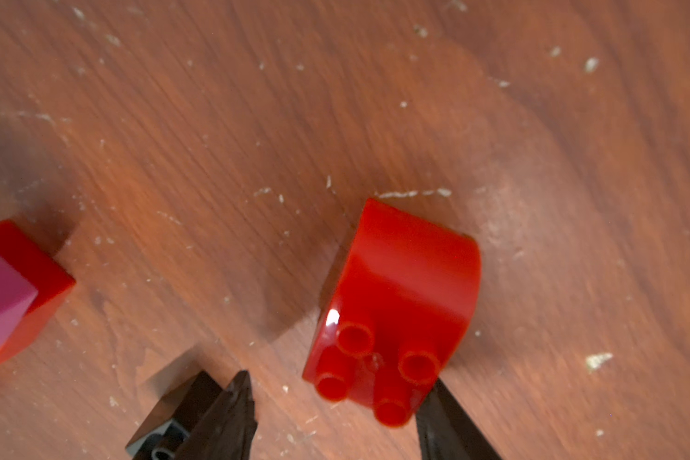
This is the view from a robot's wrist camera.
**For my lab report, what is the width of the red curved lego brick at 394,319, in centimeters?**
3.1

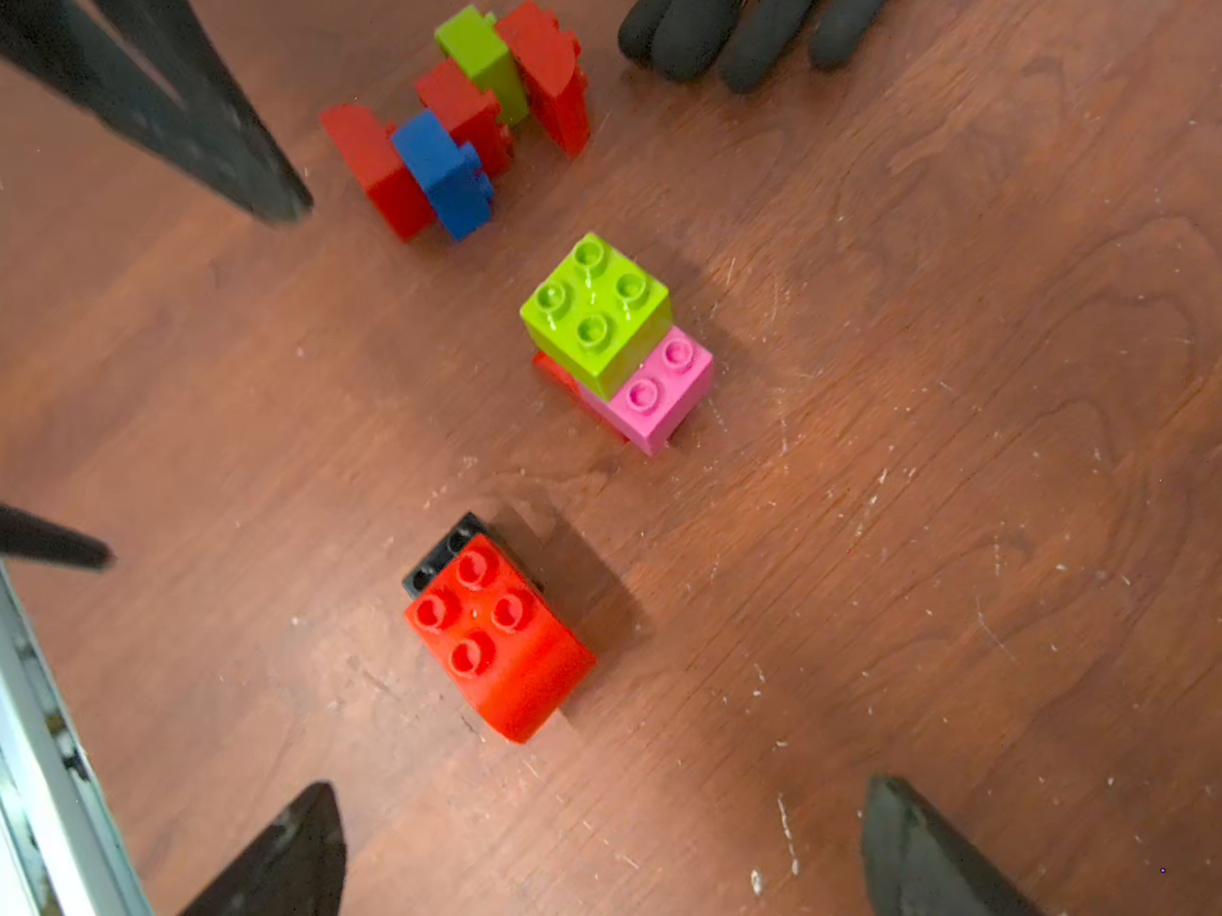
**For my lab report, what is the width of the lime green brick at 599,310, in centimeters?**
3.4

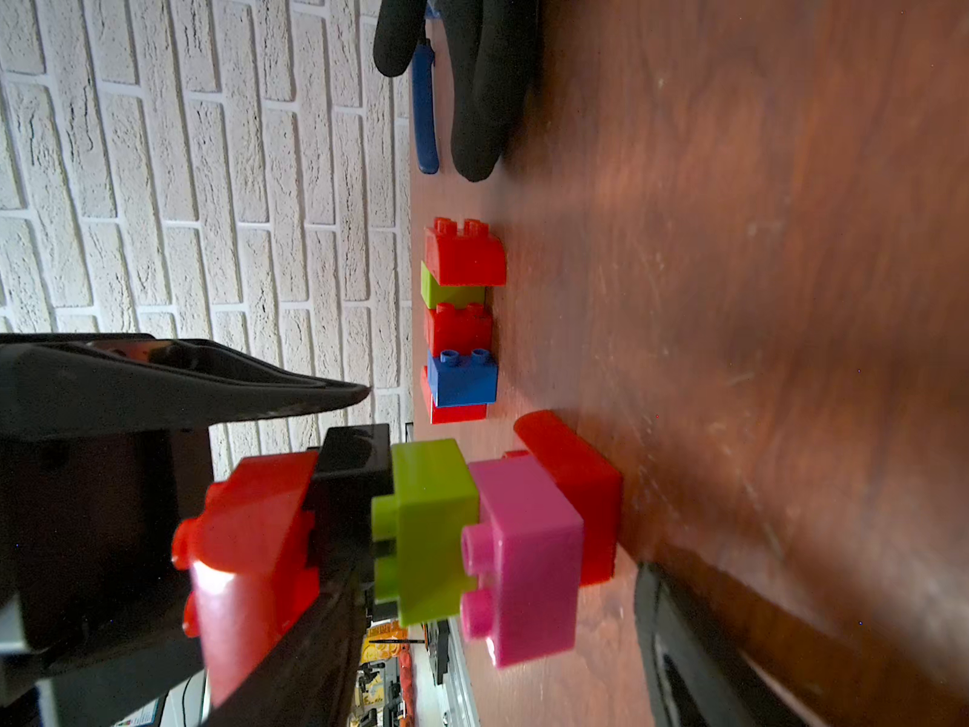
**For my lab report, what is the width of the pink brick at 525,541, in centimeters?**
2.5

